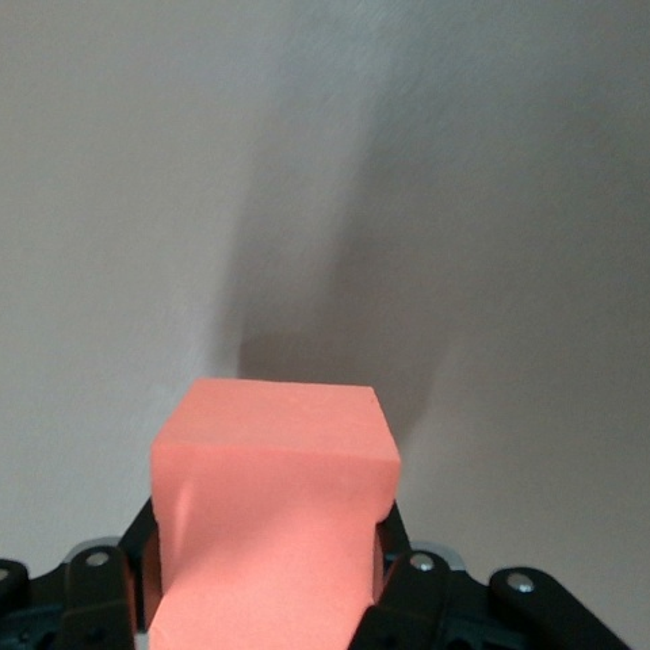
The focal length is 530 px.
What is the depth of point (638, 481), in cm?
21.7
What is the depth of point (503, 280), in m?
0.21
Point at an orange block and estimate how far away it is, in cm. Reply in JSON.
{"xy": [276, 474], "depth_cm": 12.8}
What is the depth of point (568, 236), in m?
0.20
